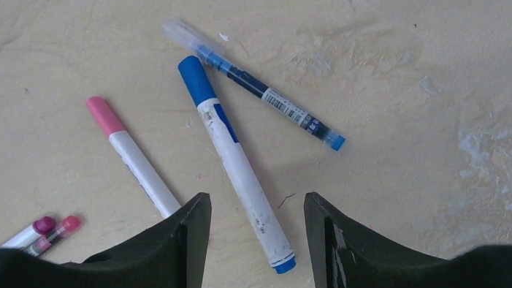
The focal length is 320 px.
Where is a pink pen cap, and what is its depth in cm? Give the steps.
Pixel: (101, 112)
Edge pixels: (90, 97), (116, 132)
Span in the image = √((116 − 90)² + (132 − 97)²) = 44 px
Actual span ≈ 2.9 cm
Depth = focal length × actual span ÷ span in the image = 320 × 2.9 ÷ 44 = 21.1 cm
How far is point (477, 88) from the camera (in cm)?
19.6
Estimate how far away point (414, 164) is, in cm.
19.3
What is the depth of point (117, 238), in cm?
20.3
